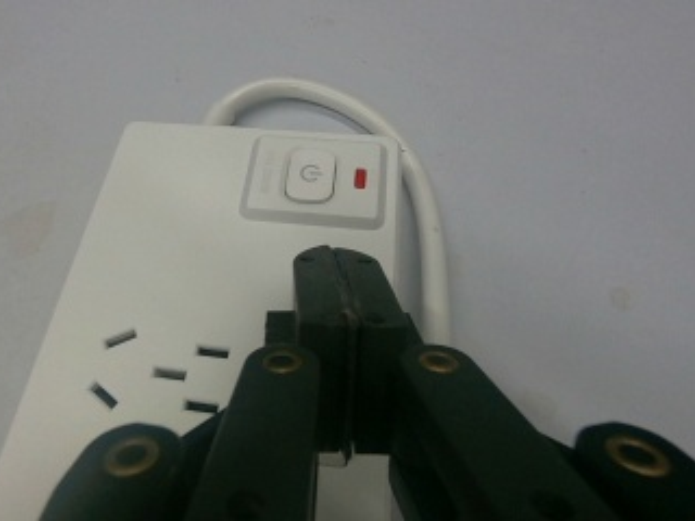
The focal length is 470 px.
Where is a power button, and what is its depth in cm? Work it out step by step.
Location: (311, 163)
Opposite edges: (287, 172), (332, 178)
Size in pixels = sqrt((332 - 287)^2 + (178 - 172)^2) = 45 px
Real size: about 1.3 cm
Distance from the camera = focal length * real size / size in pixels = 470 * 1.3 / 45 = 13.6 cm
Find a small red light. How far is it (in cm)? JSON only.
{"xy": [359, 170], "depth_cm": 12.9}
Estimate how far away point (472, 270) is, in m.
0.143
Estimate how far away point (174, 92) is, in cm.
18.5
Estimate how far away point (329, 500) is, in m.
0.080
